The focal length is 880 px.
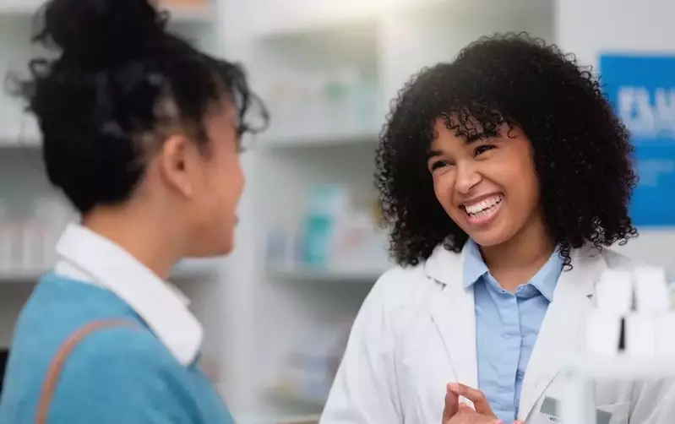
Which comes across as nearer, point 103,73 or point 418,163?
point 103,73

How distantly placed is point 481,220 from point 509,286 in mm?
155

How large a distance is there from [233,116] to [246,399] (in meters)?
2.57

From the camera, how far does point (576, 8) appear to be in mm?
2371

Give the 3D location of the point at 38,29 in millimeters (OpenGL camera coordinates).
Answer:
(-336, 204, -988)

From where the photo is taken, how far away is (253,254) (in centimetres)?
346

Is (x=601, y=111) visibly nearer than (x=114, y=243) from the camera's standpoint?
No

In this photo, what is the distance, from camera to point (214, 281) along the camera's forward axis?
3.42m

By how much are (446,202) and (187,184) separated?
733 millimetres

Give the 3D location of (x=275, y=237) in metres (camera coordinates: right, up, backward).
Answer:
(-0.24, -0.10, -3.42)

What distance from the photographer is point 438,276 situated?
172 centimetres

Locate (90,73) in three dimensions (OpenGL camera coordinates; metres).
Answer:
(-0.26, 0.15, -0.94)

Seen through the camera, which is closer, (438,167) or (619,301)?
(619,301)

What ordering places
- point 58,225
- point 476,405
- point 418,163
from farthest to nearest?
point 58,225 → point 418,163 → point 476,405

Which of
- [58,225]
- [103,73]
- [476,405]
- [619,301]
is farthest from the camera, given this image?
[58,225]

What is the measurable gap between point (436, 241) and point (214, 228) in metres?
0.83

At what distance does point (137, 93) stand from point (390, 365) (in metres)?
0.91

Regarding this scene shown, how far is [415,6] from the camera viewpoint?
9.51ft

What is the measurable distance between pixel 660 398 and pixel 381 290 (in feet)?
1.81

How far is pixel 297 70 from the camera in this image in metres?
3.47

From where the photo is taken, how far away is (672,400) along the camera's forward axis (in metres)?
1.49

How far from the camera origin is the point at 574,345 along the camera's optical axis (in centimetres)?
139

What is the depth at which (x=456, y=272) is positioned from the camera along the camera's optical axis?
1703mm
